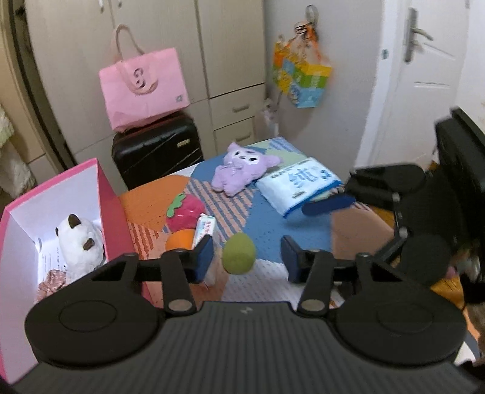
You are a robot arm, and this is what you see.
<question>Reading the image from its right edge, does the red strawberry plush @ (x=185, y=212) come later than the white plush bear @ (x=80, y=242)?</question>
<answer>no</answer>
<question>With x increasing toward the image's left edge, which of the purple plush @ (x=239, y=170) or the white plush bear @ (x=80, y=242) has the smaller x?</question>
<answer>the purple plush</answer>
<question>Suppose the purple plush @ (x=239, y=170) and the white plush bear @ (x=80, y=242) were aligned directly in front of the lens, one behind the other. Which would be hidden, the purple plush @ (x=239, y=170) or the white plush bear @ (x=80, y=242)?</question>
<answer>the purple plush</answer>
